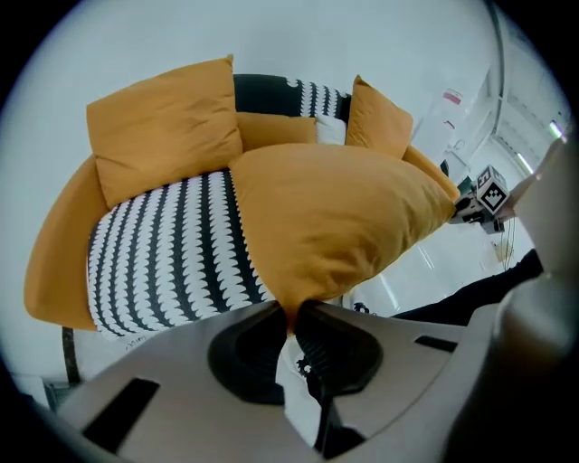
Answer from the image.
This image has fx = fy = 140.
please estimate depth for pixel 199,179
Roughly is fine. 0.35 meters
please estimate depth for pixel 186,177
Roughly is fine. 0.34 meters
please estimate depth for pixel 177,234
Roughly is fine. 0.25 meters
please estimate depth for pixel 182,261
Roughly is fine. 0.23 meters
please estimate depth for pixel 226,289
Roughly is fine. 0.23 meters
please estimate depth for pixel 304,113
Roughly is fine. 0.47 meters
